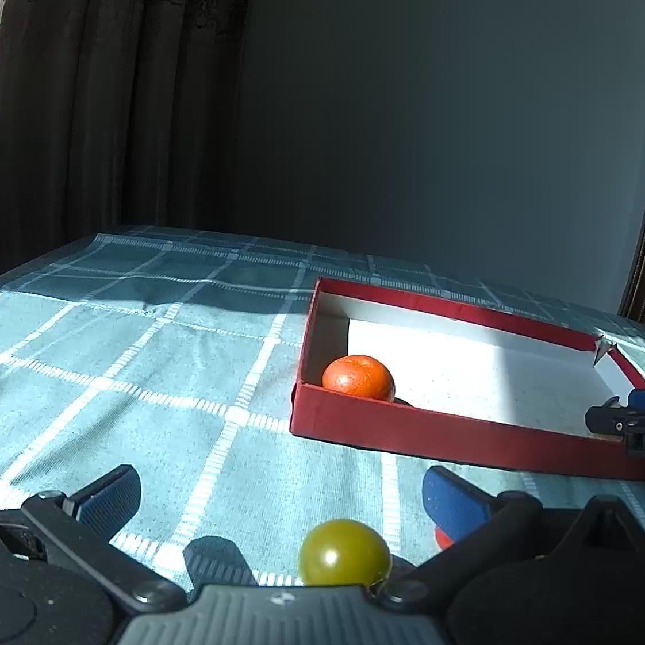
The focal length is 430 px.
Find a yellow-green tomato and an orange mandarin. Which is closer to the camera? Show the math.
Yellow-green tomato: at (345, 553), depth ≈ 13.6 cm
Orange mandarin: at (359, 377), depth ≈ 23.6 cm
Depths: 13.6 < 23.6
Answer: yellow-green tomato
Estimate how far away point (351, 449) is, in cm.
23.2
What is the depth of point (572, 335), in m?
0.369
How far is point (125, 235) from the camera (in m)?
0.559
